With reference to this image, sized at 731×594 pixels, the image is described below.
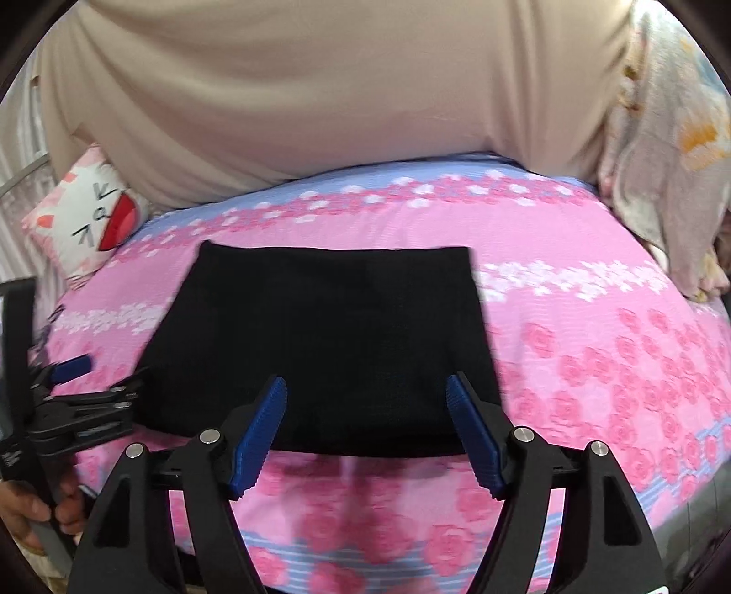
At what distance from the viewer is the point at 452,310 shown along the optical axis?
19.5 centimetres

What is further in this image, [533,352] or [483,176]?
[483,176]

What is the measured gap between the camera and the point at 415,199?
17.59 inches

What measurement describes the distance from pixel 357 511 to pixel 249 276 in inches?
8.68

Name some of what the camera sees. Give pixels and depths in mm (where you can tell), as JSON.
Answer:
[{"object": "pink rose-print bedcover", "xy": [594, 329], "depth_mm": 213}, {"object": "black pants", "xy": [329, 334], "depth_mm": 200}, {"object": "pale patterned blanket", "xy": [672, 151]}]

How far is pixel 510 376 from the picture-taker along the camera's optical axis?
0.649 feet

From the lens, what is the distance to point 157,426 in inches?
6.92

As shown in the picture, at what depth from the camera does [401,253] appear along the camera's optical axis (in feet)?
0.787

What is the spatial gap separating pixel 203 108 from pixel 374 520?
0.653 meters

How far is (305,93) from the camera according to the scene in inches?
14.96

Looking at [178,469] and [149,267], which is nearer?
[178,469]

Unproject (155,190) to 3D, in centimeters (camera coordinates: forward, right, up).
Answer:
(58.0, -59.4, 32.7)

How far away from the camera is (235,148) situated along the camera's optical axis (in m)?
0.479

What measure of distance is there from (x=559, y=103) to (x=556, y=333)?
0.477 meters

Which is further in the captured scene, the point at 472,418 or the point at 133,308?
the point at 133,308

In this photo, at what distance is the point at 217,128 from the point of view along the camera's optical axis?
1.392 feet

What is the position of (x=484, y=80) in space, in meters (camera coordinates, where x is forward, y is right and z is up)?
(0.355, 0.213, 0.411)

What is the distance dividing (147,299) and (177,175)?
1.275 ft
